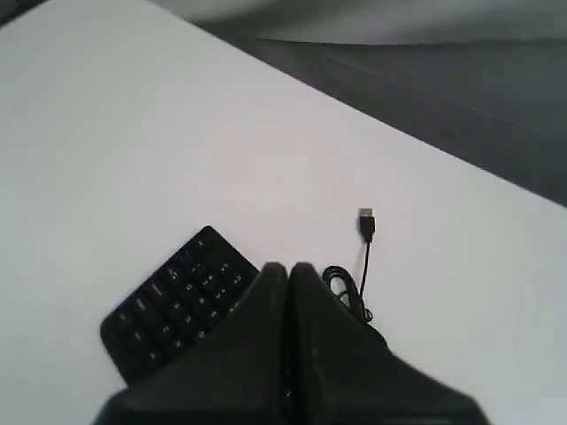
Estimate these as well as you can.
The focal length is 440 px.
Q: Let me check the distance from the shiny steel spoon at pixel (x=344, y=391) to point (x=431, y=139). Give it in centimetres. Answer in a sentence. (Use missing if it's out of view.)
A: missing
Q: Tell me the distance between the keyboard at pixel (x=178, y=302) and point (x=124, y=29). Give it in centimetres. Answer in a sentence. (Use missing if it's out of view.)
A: Measured in 3D, the distance from the keyboard at pixel (x=178, y=302) to point (x=124, y=29) is 48.6 centimetres.
